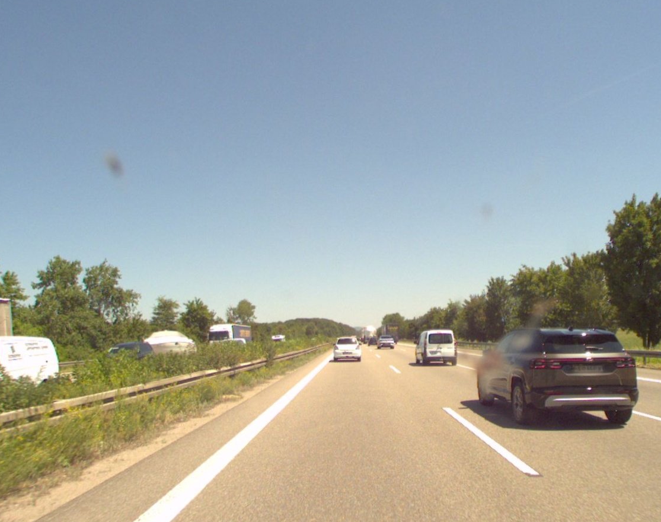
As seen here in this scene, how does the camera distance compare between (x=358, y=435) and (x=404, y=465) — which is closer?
(x=404, y=465)

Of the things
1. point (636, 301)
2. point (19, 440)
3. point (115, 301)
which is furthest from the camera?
point (115, 301)

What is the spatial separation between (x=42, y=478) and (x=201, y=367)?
855 centimetres

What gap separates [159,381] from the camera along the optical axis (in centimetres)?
1127

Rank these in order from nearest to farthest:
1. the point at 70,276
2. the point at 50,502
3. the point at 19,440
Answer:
the point at 50,502
the point at 19,440
the point at 70,276

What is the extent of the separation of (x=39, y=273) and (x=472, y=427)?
54940 mm

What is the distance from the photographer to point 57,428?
22.2 feet

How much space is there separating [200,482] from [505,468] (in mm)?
3421

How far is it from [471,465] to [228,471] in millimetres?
2809

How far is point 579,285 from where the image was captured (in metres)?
46.3

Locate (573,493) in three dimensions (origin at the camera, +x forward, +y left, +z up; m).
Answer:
(5.21, -2.33, -2.19)

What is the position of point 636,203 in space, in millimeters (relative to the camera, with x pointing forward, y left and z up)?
(37046, -19688, 3532)

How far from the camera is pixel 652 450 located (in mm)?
7006

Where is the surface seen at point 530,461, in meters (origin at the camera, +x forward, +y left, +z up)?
(6.62, -2.41, -2.38)

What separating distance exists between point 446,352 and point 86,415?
22021mm

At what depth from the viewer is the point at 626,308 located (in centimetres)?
3611

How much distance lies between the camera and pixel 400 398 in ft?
45.5

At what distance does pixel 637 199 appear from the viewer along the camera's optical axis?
3698cm

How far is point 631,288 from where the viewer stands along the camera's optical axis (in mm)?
33967

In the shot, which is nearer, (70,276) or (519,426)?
(519,426)

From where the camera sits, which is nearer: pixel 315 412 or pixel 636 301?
pixel 315 412

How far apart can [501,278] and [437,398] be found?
2270 inches

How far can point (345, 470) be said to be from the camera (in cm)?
636
